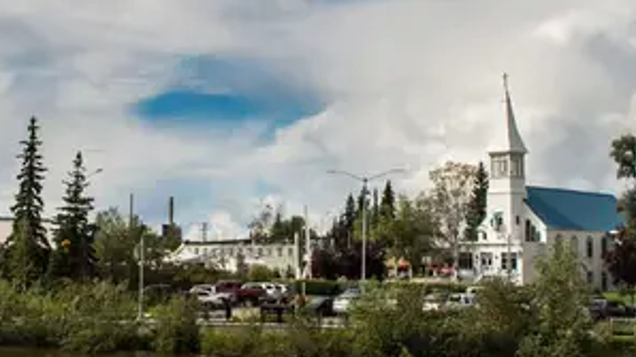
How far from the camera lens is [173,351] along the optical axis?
2614 inches

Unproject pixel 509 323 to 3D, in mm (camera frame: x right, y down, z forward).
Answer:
(9860, 7495, 59699)

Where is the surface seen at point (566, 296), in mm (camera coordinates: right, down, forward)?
(12604, 5944, 58638)

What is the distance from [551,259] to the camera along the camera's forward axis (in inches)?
2322

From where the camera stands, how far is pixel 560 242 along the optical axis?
60442 millimetres

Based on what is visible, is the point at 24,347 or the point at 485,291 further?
the point at 24,347

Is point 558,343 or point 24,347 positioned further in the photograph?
point 24,347

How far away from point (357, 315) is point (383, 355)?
2524 mm

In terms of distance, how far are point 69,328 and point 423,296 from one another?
22399mm

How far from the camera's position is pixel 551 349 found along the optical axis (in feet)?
191

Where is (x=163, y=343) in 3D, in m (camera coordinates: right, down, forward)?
(-9.04, 9.58, 66.41)

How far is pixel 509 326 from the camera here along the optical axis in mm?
59673

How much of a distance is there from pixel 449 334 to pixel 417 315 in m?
1.93

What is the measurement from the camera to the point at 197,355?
6585cm

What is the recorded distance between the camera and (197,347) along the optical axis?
66.8 meters

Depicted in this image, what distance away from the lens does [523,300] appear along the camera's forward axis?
60.0 m

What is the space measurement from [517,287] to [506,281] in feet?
4.44

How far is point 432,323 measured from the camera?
6098 cm

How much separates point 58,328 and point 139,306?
5.38 m

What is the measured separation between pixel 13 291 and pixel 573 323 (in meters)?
36.5
